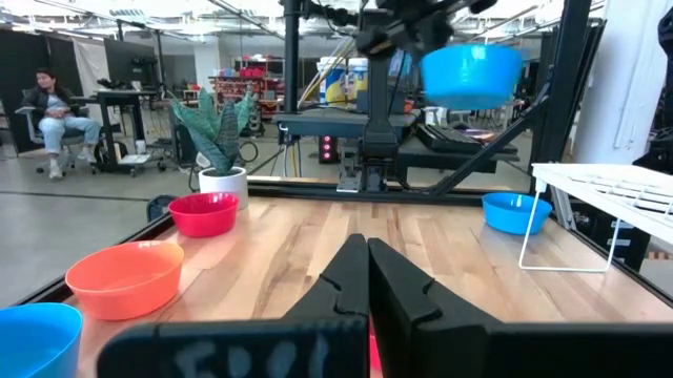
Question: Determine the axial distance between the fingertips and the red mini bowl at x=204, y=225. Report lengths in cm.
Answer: That'd be 33.2 centimetres.

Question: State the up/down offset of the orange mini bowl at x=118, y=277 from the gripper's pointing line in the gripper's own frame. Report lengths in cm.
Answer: Offset is 16.1 centimetres down.

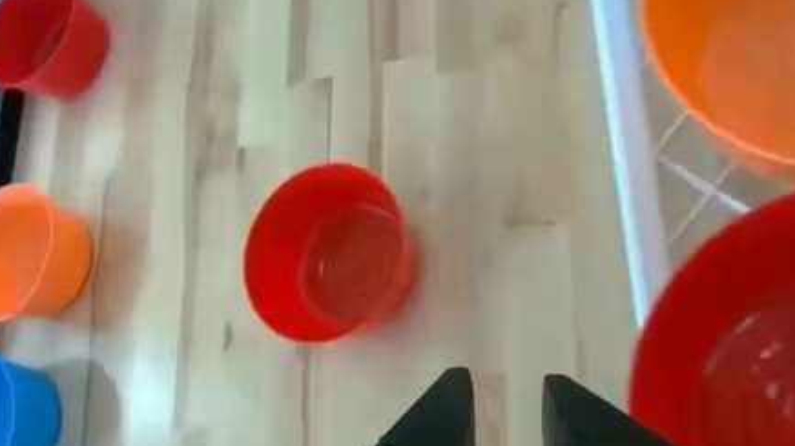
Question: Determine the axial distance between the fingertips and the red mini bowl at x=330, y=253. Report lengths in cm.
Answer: That'd be 31.1 centimetres.

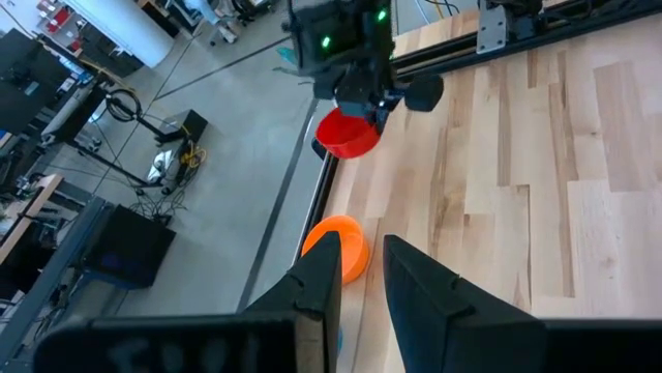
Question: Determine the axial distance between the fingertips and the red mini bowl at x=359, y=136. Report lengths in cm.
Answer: That'd be 38.7 centimetres.

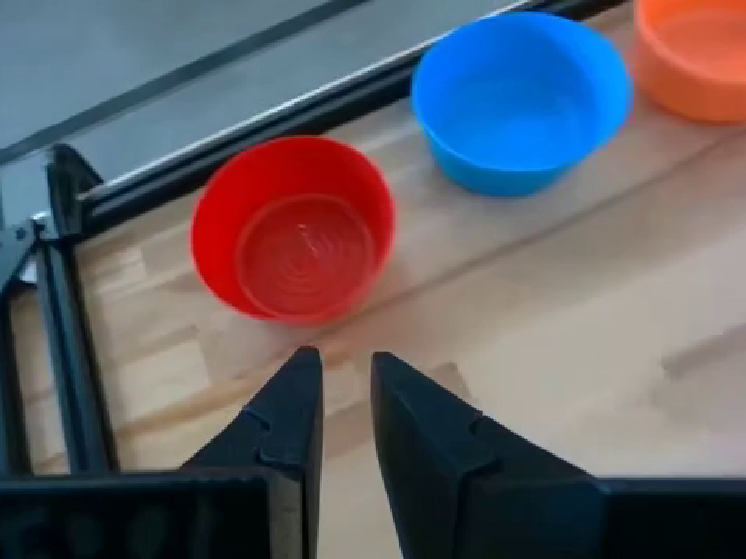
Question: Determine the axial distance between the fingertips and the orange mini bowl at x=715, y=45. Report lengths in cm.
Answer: That'd be 26.4 centimetres.

